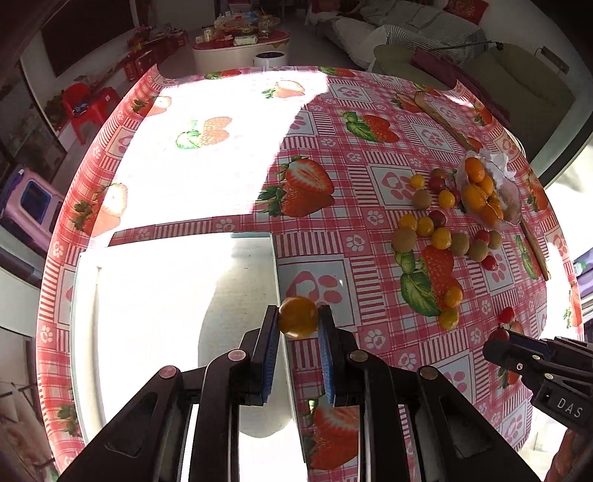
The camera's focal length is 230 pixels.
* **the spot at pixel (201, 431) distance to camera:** 4.3 cm
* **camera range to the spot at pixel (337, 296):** 19.7 cm
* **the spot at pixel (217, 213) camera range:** 22.3 cm
